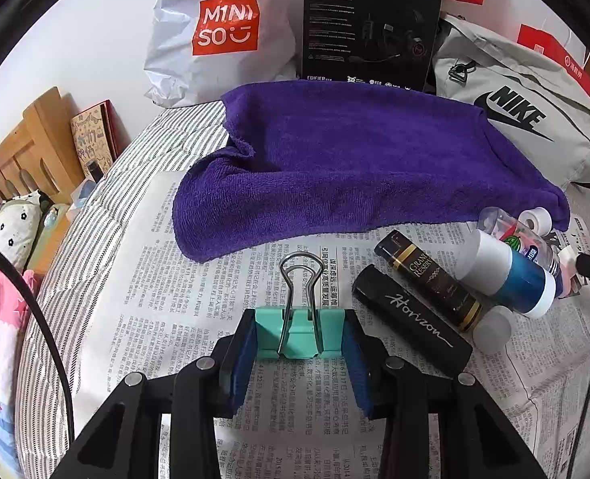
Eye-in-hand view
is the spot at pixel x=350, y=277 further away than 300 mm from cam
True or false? False.
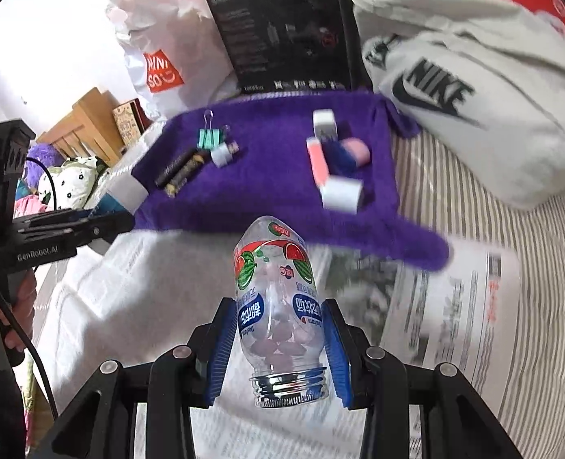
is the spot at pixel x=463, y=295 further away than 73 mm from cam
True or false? True.
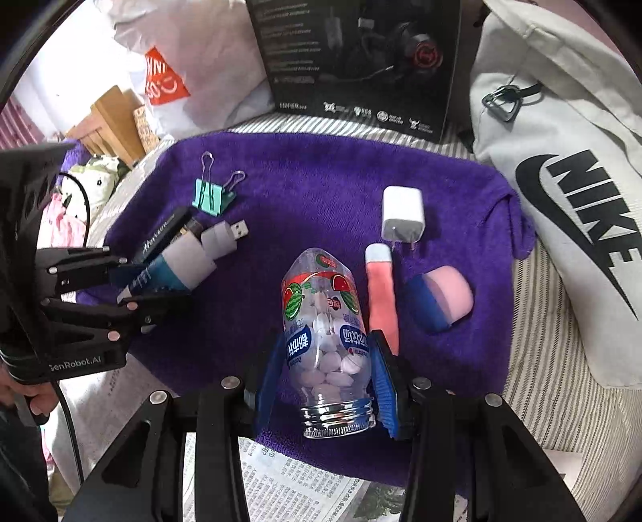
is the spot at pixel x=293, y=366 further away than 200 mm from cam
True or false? False.
